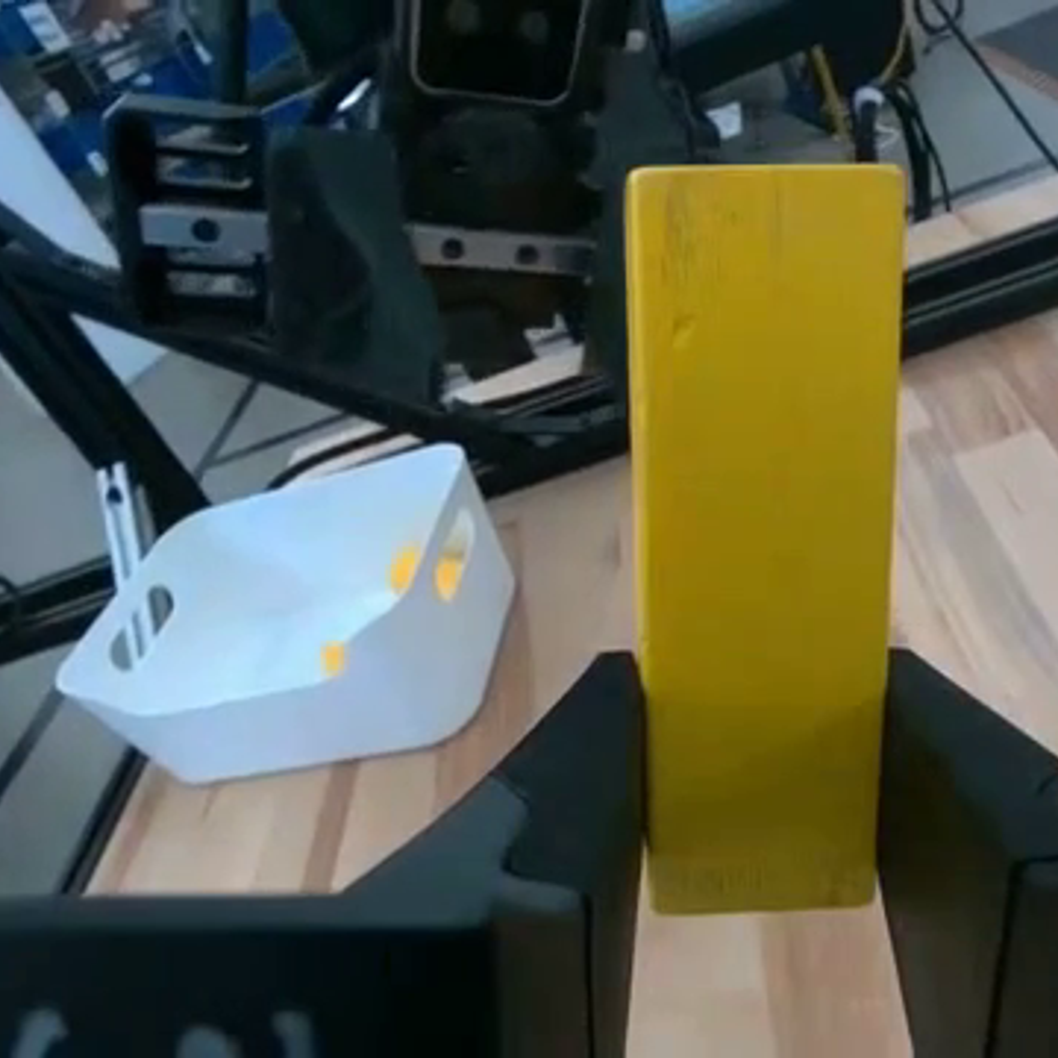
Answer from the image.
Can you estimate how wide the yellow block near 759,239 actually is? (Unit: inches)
About 0.9 in.
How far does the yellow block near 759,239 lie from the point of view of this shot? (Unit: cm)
Roughly 8.6 cm from the viewpoint.
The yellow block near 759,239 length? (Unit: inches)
2.8 in.
